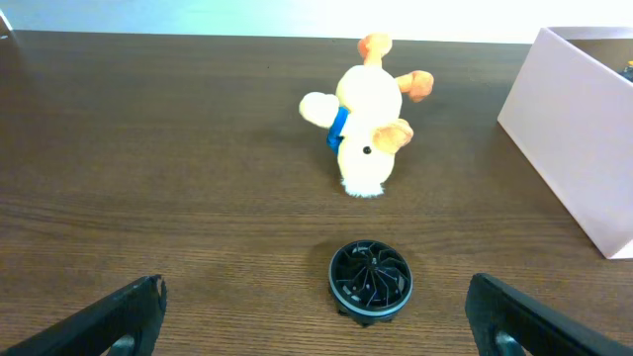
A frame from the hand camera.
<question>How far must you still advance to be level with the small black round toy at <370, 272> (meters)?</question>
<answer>Close to 0.081 m.</answer>
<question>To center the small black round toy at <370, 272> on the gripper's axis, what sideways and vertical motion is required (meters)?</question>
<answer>The alignment correction needed for the small black round toy at <370, 272> in the end effector's frame is 0.033 m right and 0.066 m down.</answer>
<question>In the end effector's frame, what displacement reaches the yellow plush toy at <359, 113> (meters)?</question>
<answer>Move the gripper 0.036 m right, 0.001 m up and 0.202 m forward.</answer>
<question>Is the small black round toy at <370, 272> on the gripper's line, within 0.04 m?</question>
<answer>no</answer>
